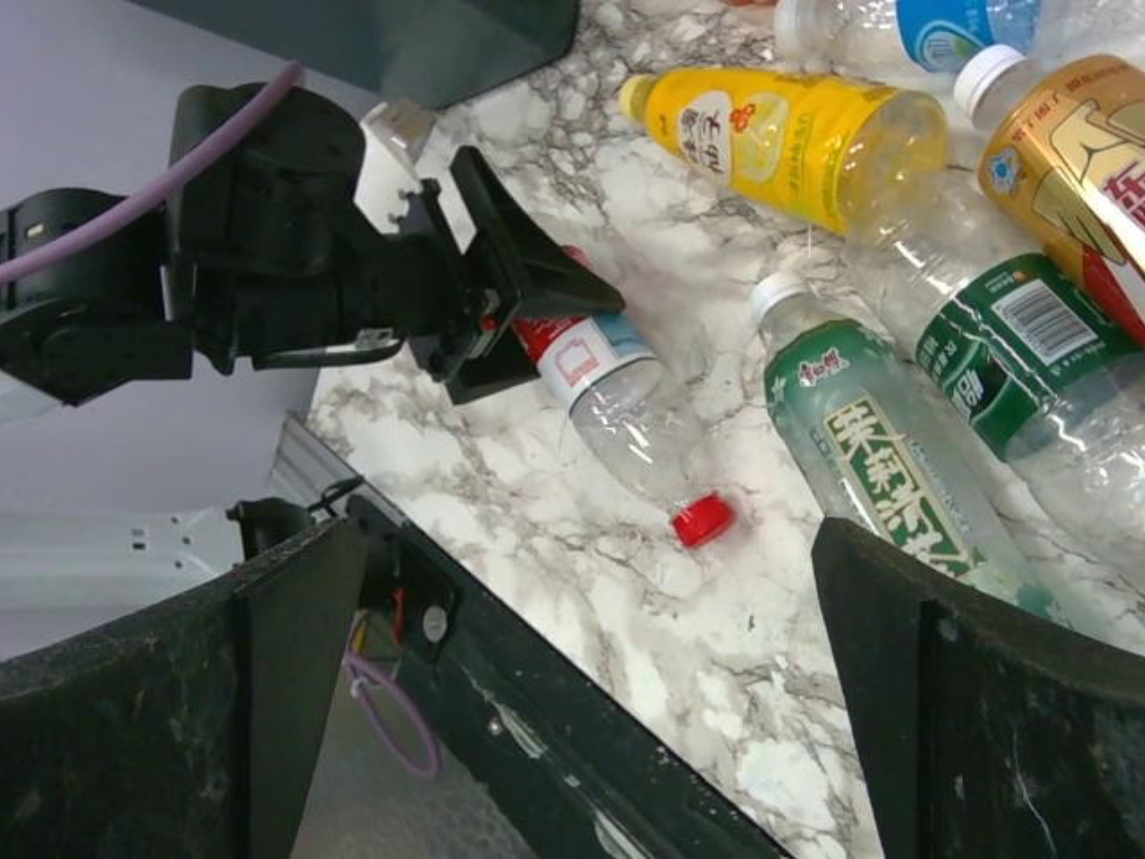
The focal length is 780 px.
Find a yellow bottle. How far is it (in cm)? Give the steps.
Location: (827, 144)
Opposite edges: (767, 204), (793, 76)
Size in the image = √((793 − 767)² + (204 − 76)²) = 131 px
Actual size ≈ 5.9 cm
Distance = focal length × actual size ÷ size in the image = 780 × 5.9 ÷ 131 = 35.1 cm
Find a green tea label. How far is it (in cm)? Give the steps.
Location: (1017, 339)
Opposite edges: (969, 283), (1060, 394)
Size in the image = √((1060 − 969)² + (394 − 283)²) = 144 px
Actual size ≈ 5.4 cm
Distance = focal length × actual size ÷ size in the image = 780 × 5.4 ÷ 144 = 29.2 cm
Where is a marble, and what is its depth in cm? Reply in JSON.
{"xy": [689, 627], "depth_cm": 45.0}
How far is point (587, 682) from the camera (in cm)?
50.3
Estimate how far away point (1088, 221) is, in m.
0.27
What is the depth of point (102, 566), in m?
0.48
